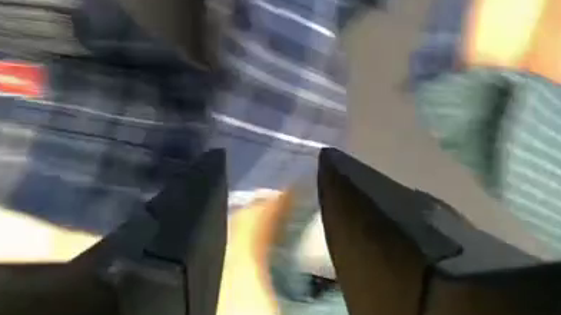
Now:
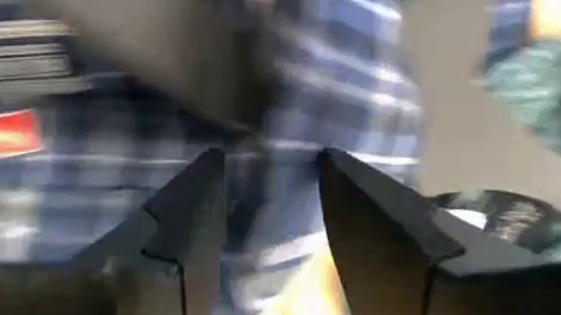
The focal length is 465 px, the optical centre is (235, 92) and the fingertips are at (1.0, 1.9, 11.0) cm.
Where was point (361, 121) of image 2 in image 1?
[290, 110]
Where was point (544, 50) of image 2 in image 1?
[468, 78]
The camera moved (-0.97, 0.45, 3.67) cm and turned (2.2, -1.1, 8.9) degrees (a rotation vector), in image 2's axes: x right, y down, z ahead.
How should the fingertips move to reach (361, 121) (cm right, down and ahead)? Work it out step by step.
In image 1: (290, 110)
Lens distortion: small
Corrected for the turn = (290, 110) rotated by (-2.2, 1.1, -8.9) degrees = (303, 118)
Disparity in x = 303 - 361 = -58 px
Pixels from centre = 303 - 235 = 68 px
Depth = (focal length * move right - pixels from centre * move ahead) / disparity = (465 * (-0.97) - 68 * 3.67) / (-58) = (-451.05 - 249.56) / (-58) = -700.61 / (-58) = 12.1 cm
Right of the camera = (x - centre x) * depth / focal length = (361 - 235) * 12.1 / 465 = 3.3 cm
Down from the camera = (y - centre y) * depth / focal length = (121 - 92) * 12.1 / 465 = 0.8 cm
Offset = (right, down, depth) - fingertips = (3.3, 0.8, 12.1) - (1.0, 1.9, 11.0) = (2.3, -1.1, 1.1) cm
Would closing now pinch that exact spot? maybe
